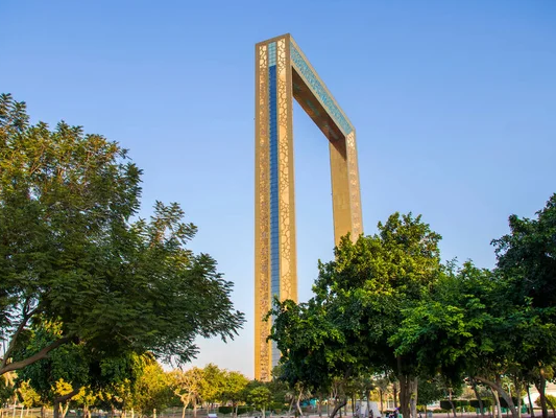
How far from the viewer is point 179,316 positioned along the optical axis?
1752 cm

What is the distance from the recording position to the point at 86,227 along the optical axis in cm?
1777

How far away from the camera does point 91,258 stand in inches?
626

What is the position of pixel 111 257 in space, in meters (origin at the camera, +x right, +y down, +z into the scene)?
(-5.48, 1.59, 16.34)

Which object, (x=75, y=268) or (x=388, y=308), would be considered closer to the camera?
(x=75, y=268)

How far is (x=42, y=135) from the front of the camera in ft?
62.8

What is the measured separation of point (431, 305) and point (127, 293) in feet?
35.1

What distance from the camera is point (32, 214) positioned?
15.8 m

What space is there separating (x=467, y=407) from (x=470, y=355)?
213 ft

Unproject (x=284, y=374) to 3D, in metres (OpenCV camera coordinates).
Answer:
(0.33, 8.84, 26.72)

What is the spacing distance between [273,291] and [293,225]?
24.3 feet

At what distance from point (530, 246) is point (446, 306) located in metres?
3.47

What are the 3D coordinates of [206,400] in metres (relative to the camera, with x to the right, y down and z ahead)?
(-9.23, 24.53, 63.96)

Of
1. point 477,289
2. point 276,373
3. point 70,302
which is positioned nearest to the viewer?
point 70,302

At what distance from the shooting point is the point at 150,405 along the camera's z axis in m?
54.1

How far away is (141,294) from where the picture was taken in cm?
1699

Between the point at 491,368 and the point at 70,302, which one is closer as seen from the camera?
the point at 70,302

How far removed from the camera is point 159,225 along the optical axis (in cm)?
2012

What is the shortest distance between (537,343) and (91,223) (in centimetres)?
1578

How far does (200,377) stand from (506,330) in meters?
50.4

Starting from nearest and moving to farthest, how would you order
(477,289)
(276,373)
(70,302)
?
1. (70,302)
2. (477,289)
3. (276,373)

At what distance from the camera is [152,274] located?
17.1 m

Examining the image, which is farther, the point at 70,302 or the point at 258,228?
the point at 258,228
